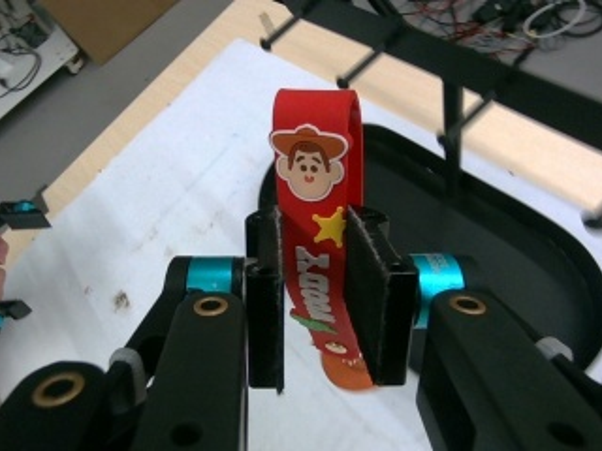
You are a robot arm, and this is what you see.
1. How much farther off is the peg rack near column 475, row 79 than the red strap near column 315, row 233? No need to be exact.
approx. 8 cm
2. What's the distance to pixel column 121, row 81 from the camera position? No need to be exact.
approx. 165 cm
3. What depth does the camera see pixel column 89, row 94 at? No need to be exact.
approx. 168 cm
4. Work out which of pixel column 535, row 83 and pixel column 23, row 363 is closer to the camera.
pixel column 535, row 83
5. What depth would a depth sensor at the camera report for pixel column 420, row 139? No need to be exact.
approx. 40 cm
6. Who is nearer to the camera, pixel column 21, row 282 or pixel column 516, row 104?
pixel column 516, row 104
